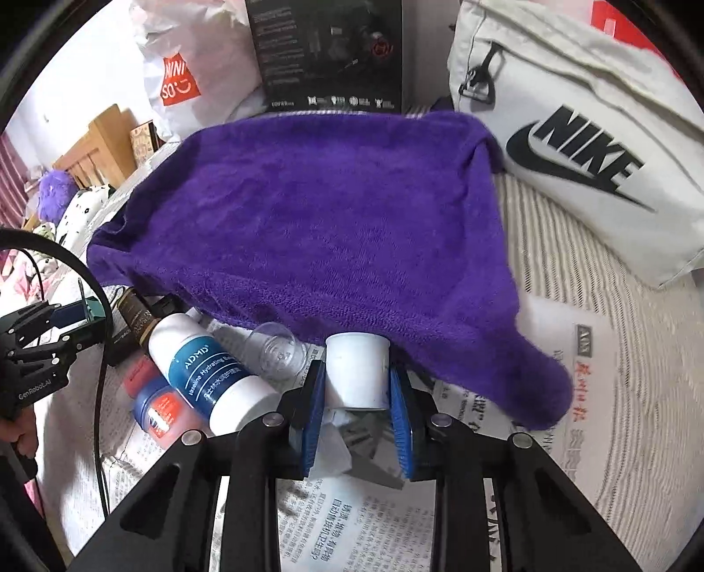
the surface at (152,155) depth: 341 mm
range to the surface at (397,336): 108 mm
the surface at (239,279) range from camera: 121 mm
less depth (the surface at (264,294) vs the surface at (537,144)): the surface at (264,294)
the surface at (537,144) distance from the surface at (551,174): 28 mm
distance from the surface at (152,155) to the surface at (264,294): 485 mm
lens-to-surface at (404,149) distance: 220 mm
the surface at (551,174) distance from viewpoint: 170 mm
